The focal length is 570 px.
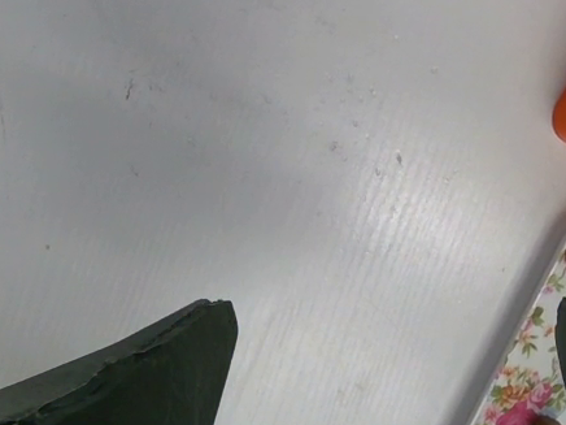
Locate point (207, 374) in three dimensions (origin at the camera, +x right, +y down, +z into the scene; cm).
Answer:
(-1.7, 3.8, 13.5)

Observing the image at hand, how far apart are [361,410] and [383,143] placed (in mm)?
152

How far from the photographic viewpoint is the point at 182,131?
0.285 metres

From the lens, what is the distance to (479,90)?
28.7 centimetres

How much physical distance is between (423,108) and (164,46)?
128 millimetres

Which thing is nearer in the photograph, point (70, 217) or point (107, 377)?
point (107, 377)

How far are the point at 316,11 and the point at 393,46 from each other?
0.041m

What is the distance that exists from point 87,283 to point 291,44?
152mm

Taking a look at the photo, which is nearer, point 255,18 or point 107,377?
point 107,377

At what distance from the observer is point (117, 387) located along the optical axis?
0.313 feet

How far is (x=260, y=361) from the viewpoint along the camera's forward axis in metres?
0.308

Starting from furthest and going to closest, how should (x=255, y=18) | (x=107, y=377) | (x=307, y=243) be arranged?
(x=307, y=243)
(x=255, y=18)
(x=107, y=377)

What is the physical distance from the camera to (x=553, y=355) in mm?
314

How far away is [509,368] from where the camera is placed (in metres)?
0.314

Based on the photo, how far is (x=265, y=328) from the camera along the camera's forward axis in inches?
12.00

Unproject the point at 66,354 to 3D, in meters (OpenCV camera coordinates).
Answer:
(-0.105, 0.071, 0.302)

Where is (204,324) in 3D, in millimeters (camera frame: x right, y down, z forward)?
(-17, 26, 134)

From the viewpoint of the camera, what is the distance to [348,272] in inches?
11.86

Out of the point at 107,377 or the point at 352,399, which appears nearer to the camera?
the point at 107,377

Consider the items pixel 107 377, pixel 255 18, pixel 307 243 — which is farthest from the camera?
pixel 307 243

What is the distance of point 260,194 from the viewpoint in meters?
0.292

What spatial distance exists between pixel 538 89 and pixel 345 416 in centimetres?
21.2

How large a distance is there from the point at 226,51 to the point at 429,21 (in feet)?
0.330
